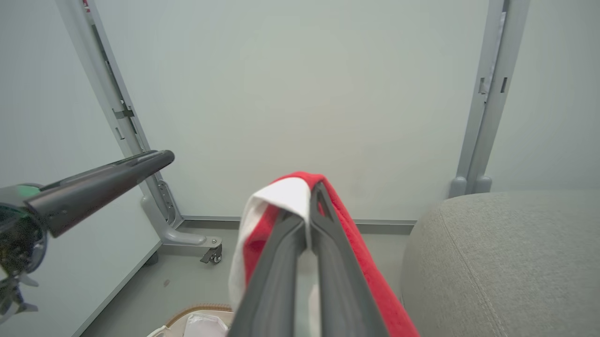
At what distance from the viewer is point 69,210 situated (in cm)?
12.3

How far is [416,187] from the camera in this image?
0.666 meters

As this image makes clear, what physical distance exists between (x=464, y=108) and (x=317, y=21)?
0.412 metres

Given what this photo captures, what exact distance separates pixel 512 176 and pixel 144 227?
3.518 feet

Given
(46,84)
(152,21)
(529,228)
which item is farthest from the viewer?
(152,21)

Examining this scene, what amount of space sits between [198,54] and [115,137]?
32.0 cm

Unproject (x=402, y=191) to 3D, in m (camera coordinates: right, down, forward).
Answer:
(0.306, 0.070, 0.679)

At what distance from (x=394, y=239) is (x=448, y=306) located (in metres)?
0.505

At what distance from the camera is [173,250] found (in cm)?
82.9

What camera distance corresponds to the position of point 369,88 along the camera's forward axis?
56.9 centimetres

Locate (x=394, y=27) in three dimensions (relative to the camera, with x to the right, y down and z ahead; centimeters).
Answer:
(21.1, -31.3, 49.9)

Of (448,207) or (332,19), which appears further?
(332,19)

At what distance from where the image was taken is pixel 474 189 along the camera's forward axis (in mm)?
631

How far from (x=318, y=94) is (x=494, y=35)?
403 millimetres

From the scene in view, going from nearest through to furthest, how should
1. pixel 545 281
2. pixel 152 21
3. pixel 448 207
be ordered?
pixel 545 281, pixel 448 207, pixel 152 21

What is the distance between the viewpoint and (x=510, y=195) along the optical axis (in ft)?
1.186

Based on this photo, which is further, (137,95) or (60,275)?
(137,95)

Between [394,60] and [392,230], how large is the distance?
0.549m

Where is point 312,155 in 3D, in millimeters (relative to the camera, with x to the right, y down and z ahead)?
(37, -36, 677)

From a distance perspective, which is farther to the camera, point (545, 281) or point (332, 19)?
point (332, 19)

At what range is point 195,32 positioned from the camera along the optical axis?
0.562 metres

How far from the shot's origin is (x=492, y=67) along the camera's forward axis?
0.505 m

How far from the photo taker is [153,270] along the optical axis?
0.755 meters
